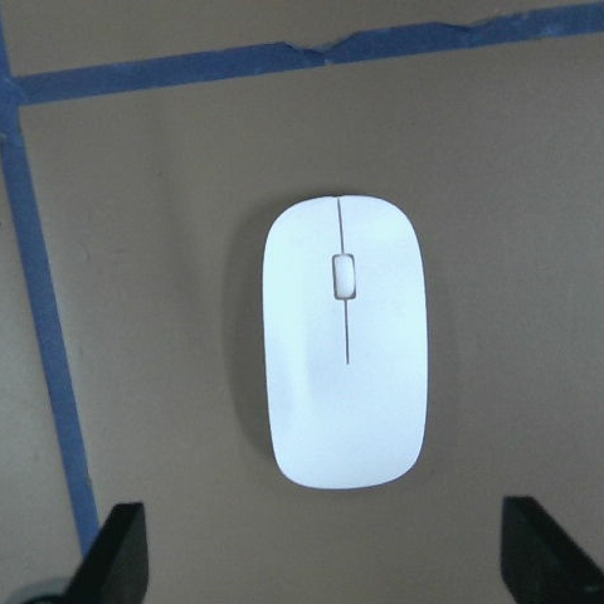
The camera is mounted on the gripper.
(1) The gripper should point straight at the mouse. How far must it move in each in-plane direction, in cm? Just the number. Use signs: + is left and down.
Solution: [-1.1, -4.7]
(2) From the tips of the fingers, how far forward along the approach axis is the mouse, in cm? Just the number.
Solution: 4.6
